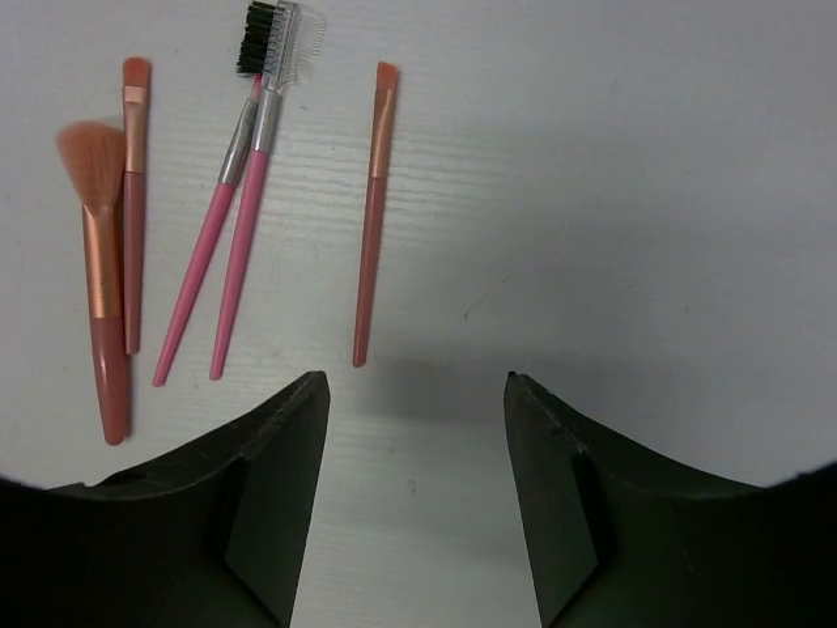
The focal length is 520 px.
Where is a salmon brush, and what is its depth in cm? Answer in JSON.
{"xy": [372, 209], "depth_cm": 17.5}
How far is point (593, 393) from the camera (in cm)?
18.1
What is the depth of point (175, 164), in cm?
18.1
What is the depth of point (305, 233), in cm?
18.1
